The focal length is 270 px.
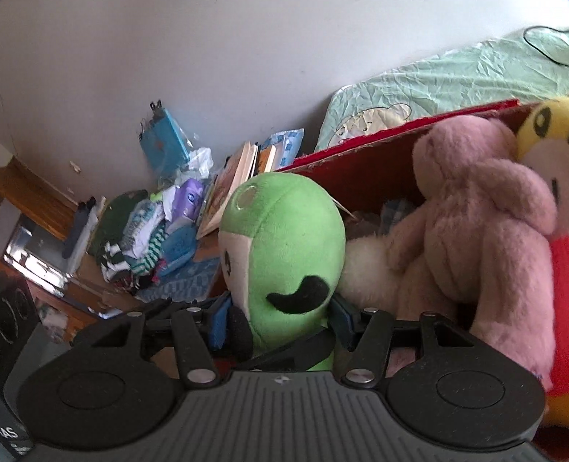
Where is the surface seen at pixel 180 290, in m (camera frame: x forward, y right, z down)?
(0.564, -0.230, 0.133)

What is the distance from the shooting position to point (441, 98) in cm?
32.9

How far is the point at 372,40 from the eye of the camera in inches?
16.39

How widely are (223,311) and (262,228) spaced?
0.042 meters

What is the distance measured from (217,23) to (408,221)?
594mm

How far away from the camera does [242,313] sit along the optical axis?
0.129m

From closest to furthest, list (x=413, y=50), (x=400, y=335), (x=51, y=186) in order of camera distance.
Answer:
(x=400, y=335) < (x=413, y=50) < (x=51, y=186)

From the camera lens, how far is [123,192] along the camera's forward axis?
131.8cm

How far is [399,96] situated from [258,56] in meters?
0.326

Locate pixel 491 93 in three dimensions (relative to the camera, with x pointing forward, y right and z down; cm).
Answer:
(26.6, 29.8, -19.7)

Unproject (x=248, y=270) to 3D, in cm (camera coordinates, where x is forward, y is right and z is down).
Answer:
(12.1, -1.6, 1.8)

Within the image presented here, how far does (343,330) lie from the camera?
10.1 cm

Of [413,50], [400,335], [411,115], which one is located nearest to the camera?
[400,335]

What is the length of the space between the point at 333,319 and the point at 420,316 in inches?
1.65

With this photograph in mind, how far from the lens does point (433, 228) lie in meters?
0.114

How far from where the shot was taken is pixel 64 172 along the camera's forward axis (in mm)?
1341

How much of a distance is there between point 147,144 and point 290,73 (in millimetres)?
565

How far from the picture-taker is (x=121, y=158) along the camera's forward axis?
1032mm

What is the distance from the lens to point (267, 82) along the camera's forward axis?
1.904 feet

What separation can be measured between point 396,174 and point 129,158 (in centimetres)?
114.7

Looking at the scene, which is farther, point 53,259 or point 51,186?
point 53,259

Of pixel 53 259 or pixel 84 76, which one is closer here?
pixel 84 76

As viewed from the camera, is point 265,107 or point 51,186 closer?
point 265,107
